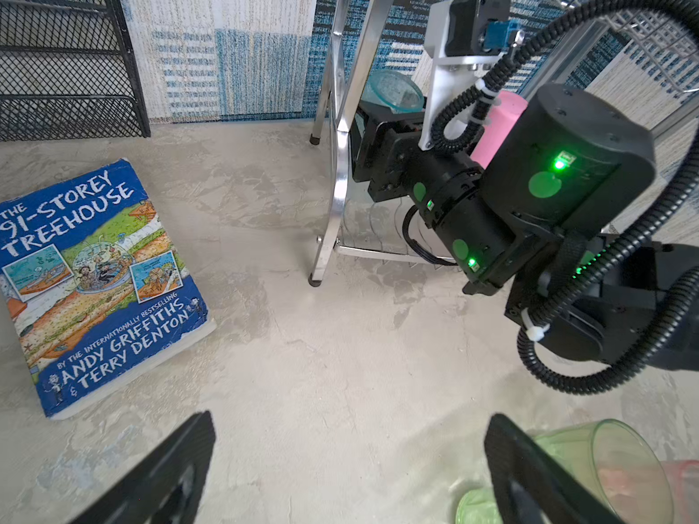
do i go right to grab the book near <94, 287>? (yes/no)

no

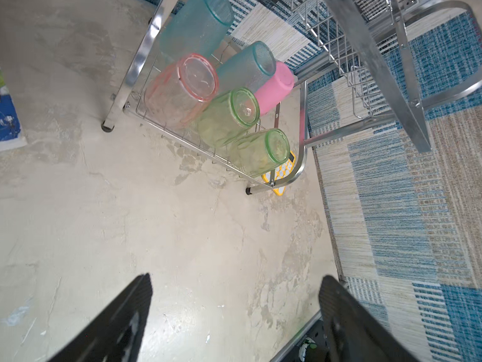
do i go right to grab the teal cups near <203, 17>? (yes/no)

no

